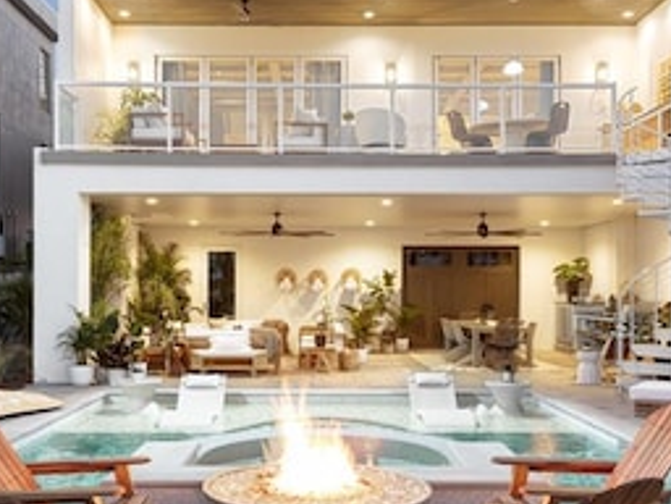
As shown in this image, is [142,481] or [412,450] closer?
[142,481]

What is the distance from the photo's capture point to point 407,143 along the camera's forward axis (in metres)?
15.3

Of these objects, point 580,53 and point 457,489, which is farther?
point 580,53

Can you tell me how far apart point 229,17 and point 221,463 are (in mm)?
11308

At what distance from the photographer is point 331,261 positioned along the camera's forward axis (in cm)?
1987

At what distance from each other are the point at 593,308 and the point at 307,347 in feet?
15.7

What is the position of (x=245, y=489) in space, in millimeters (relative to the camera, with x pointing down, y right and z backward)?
(1180, -441, -5236)

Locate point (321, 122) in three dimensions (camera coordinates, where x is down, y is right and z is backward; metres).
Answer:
(-1.90, -0.20, -14.67)

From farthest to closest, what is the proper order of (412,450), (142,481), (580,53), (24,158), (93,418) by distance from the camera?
(24,158)
(580,53)
(93,418)
(412,450)
(142,481)

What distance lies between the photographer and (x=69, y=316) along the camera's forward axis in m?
14.8

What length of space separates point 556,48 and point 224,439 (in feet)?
39.8

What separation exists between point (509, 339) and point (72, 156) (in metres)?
6.92

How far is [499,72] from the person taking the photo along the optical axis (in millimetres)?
18367

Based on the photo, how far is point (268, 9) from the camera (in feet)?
58.0

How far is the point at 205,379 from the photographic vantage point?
38.2 feet

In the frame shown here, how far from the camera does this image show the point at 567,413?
11.5 metres

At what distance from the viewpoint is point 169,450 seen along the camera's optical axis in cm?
823

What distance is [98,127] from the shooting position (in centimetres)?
1509

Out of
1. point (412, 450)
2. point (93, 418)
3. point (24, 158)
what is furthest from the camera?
point (24, 158)

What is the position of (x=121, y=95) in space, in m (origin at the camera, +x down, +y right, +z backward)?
(-2.36, -3.18, -15.33)

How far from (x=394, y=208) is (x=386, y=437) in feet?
25.3

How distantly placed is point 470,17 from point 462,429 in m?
9.49

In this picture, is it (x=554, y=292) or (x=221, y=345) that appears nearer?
(x=221, y=345)
